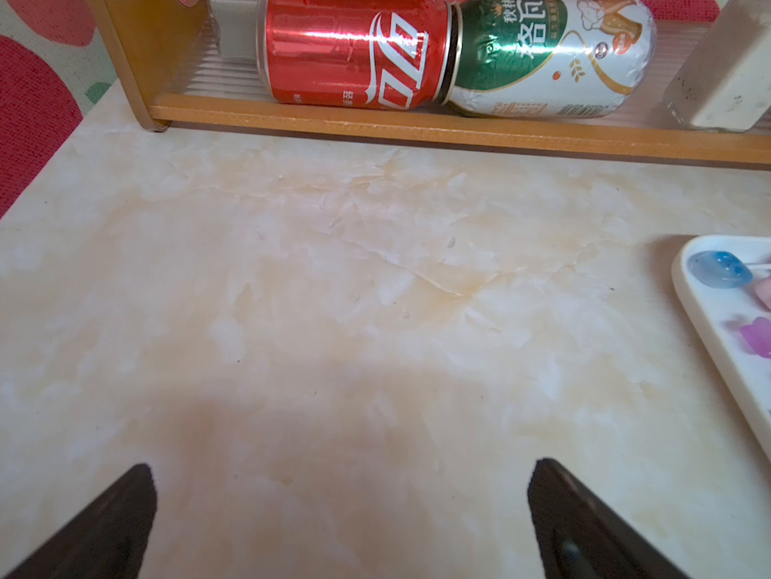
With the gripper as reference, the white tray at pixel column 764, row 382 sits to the right.
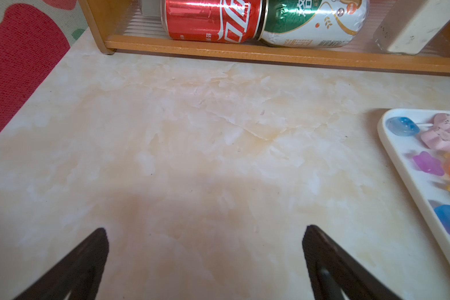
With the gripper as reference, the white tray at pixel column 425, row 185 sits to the right.
